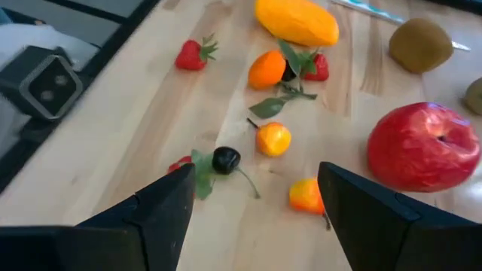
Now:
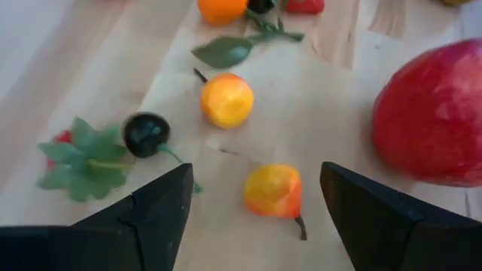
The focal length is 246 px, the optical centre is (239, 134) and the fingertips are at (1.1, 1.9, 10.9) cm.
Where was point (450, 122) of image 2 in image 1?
[411, 150]
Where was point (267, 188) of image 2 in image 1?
[303, 194]
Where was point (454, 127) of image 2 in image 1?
[413, 153]
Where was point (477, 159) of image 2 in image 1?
[430, 174]
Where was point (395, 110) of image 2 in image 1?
[380, 144]
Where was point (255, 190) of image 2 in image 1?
[296, 196]
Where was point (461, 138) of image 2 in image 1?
[418, 160]
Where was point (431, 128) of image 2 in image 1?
[401, 154]
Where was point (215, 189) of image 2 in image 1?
[268, 196]
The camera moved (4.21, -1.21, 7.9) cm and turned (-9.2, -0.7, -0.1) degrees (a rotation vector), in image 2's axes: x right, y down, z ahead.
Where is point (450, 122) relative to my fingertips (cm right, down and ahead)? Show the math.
In image 1: (411, 150)
Lens distortion: small
Corrected for the turn = (411, 150) rotated by (9.2, 0.7, 0.1) degrees = (416, 111)
Disparity in x = 416 - 450 = -34 px
Pixels from centre = 416 - 239 = 177 px
Depth = (focal length · move right - pixels from centre · move ahead) / disparity = (246 · 4.21 - 177 · 7.9) / (-34) = (1035.66 - 1398.3) / (-34) = -362.64 / (-34) = 10.7 cm
Right of the camera ≈ 9.4 cm
Down from the camera ≈ -0.5 cm
From the fingertips = (right, down, depth) - fingertips = (9.4, -0.5, 10.7) - (1.1, 1.9, 10.9) = (8.3, -2.4, -0.2) cm
Between the fingers? no
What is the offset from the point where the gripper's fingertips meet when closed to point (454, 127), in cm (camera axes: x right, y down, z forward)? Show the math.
In image 1: (413, 153)
Lens distortion: small
Corrected for the turn = (413, 153) rotated by (9.2, 0.7, 0.1) degrees = (418, 114)
Disparity in x = 418 - 454 = -36 px
Pixels from centre = 418 - 239 = 179 px
Depth = (focal length · move right - pixels from centre · move ahead) / disparity = (246 · 4.21 - 179 · 7.9) / (-36) = (1035.66 - 1414.1) / (-36) = -378.44 / (-36) = 10.5 cm
Right of the camera ≈ 9.4 cm
Down from the camera ≈ -0.3 cm
From the fingertips = (right, down, depth) - fingertips = (9.4, -0.3, 10.5) - (1.1, 1.9, 10.9) = (8.3, -2.2, -0.4) cm
Between the fingers? no
